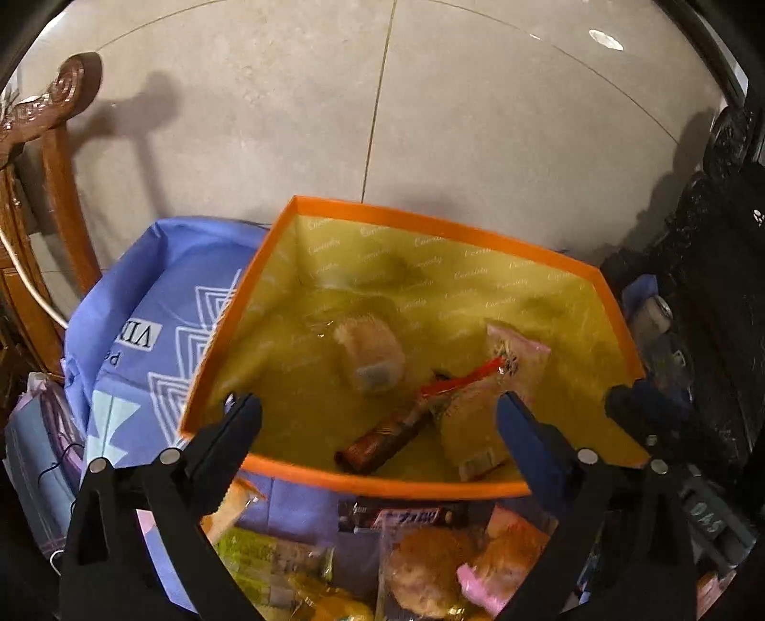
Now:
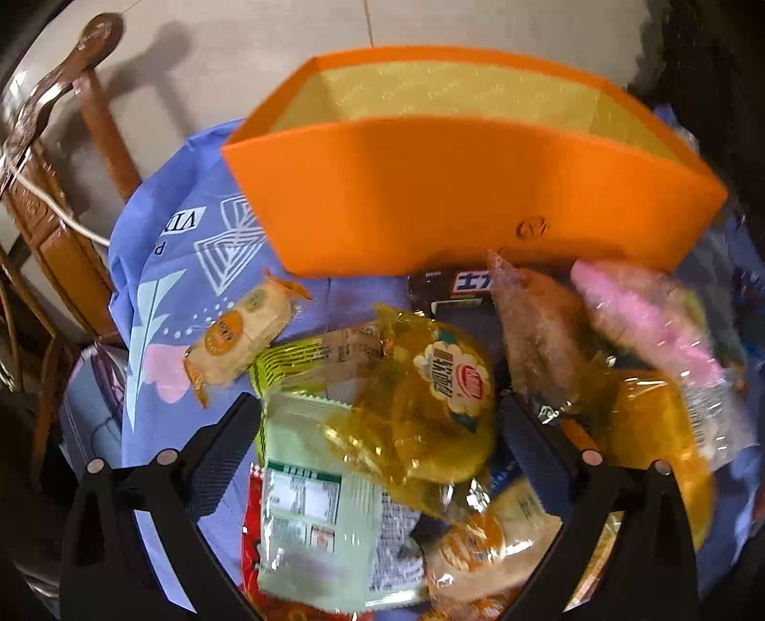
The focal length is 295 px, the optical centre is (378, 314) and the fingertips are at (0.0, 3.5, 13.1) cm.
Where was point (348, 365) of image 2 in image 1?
[290, 579]
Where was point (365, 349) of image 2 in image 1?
[306, 570]
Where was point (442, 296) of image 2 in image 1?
[364, 525]
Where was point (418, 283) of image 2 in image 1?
[346, 510]
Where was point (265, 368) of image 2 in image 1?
[226, 548]
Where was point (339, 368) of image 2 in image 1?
[282, 577]
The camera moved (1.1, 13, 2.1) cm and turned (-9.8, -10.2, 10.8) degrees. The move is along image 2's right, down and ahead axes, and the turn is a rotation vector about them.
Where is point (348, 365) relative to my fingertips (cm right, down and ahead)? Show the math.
Match in image 1: (290, 579)
Lens distortion: too large to triangulate
Estimated depth ≈ 15.4 cm
Right of the camera = (x − centre x) × depth ÷ focal length = (348 − 378) × 15.4 ÷ 295 = -1.6 cm
Down from the camera = (y − centre y) × depth ÷ focal length = (365 − 314) × 15.4 ÷ 295 = 2.7 cm
Offset = (right, down, depth) − fingertips = (-1.6, 2.7, 15.4) − (0.0, 3.5, 13.1) = (-1.6, -0.8, 2.3) cm
Would closing now pinch that exact spot? no
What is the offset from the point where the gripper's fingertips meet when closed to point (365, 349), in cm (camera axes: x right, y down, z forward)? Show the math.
Match in image 1: (306, 570)
Lens distortion: too large to triangulate
Estimated depth ≈ 15.9 cm
Right of the camera = (x − centre x) × depth ÷ focal length = (365 − 378) × 15.9 ÷ 295 = -0.7 cm
Down from the camera = (y − centre y) × depth ÷ focal length = (349 − 314) × 15.9 ÷ 295 = 1.9 cm
Offset = (right, down, depth) − fingertips = (-0.7, 1.9, 15.9) − (0.0, 3.5, 13.1) = (-0.7, -1.6, 2.8) cm
Would closing now pinch that exact spot? no
